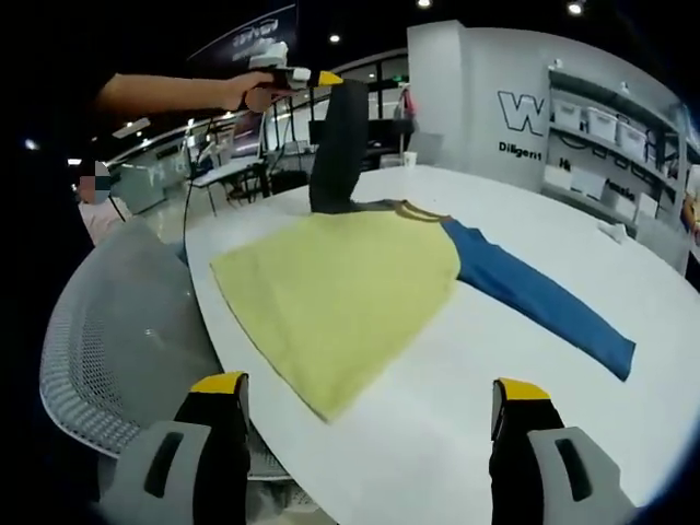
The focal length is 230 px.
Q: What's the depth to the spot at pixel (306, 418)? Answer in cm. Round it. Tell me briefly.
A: In camera coordinates, the spot at pixel (306, 418) has a depth of 16 centimetres.
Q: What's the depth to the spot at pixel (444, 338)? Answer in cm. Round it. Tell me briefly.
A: In camera coordinates, the spot at pixel (444, 338) has a depth of 22 centimetres.
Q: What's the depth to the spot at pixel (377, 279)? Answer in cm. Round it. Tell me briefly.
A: In camera coordinates, the spot at pixel (377, 279) has a depth of 31 centimetres.
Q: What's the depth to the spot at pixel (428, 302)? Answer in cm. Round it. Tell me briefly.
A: In camera coordinates, the spot at pixel (428, 302) has a depth of 26 centimetres.
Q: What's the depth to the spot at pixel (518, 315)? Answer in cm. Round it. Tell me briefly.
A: In camera coordinates, the spot at pixel (518, 315) has a depth of 23 centimetres.
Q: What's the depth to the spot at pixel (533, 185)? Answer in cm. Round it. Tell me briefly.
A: In camera coordinates, the spot at pixel (533, 185) has a depth of 190 centimetres.
